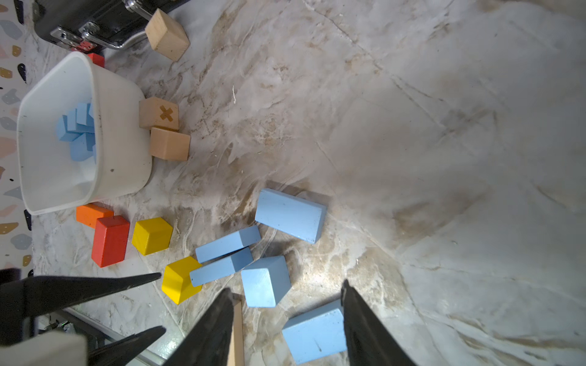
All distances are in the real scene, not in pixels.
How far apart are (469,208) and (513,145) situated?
43mm

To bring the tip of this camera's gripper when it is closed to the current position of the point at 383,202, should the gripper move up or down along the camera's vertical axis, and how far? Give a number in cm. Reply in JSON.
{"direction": "up", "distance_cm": 3.5}

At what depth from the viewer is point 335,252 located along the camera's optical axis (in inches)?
6.85

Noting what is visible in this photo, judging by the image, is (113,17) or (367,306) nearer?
(367,306)

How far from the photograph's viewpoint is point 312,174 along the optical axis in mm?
182

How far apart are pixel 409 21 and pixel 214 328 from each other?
0.208m

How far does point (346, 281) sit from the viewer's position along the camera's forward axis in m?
0.171

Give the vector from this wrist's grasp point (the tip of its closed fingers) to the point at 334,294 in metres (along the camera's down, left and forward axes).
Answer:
(0.039, -0.039, 0.080)

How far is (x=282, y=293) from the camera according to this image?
0.175 metres

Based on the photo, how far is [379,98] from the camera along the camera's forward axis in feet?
0.517

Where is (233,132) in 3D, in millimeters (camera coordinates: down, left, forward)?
(-49, 59, 219)

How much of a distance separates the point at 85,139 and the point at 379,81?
424 mm

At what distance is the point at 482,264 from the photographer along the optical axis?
5.24 inches

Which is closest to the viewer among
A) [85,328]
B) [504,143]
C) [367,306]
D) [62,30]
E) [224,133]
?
[367,306]

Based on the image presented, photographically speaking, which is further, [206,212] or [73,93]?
[73,93]

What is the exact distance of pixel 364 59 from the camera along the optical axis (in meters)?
0.162

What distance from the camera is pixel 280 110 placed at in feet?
0.637

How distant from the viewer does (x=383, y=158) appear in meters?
0.157

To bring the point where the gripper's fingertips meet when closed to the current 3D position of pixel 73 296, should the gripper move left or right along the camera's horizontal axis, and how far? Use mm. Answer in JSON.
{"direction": "left", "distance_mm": 139}

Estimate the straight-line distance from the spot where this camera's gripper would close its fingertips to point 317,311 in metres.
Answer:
0.097

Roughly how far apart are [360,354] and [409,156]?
12.3 cm

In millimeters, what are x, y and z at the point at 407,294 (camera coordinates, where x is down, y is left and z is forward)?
(78, -88, 152)

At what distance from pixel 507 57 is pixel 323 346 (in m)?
0.226

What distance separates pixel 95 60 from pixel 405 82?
0.434 m

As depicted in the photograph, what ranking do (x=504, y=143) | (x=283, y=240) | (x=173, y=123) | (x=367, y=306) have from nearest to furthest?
1. (x=367, y=306)
2. (x=504, y=143)
3. (x=283, y=240)
4. (x=173, y=123)

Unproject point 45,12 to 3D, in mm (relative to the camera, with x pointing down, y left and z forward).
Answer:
(-209, 324, 273)

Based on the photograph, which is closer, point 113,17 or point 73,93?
point 113,17
